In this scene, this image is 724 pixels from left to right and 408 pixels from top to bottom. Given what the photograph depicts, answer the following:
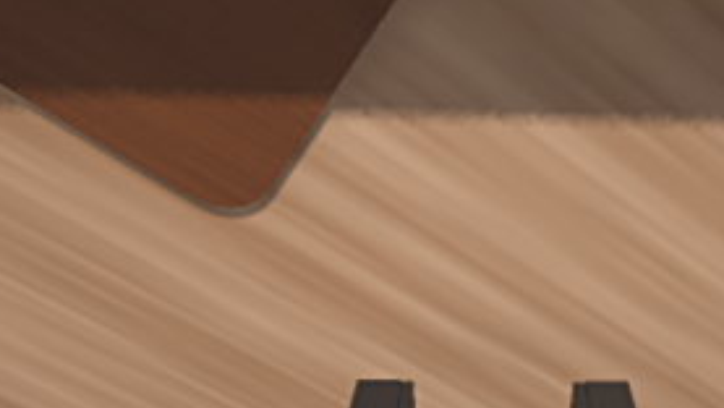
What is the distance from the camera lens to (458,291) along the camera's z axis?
11.3cm

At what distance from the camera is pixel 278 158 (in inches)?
4.14

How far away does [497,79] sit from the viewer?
0.305 feet

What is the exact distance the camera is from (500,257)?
0.353 ft

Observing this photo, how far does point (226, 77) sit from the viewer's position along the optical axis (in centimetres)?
10.0

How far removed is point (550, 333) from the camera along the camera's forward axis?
0.113 m

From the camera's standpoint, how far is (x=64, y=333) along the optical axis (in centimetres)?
13.5
